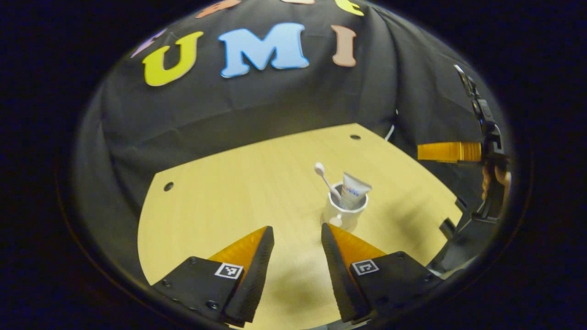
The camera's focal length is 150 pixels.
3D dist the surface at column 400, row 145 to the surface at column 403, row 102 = 332 mm.
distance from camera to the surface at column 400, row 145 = 750 mm.
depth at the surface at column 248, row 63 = 458 mm.
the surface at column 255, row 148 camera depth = 665 mm.
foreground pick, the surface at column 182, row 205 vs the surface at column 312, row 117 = The surface at column 182, row 205.
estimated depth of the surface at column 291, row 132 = 769 mm.
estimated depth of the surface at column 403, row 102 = 637 mm.
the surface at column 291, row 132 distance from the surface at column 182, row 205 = 656 mm.
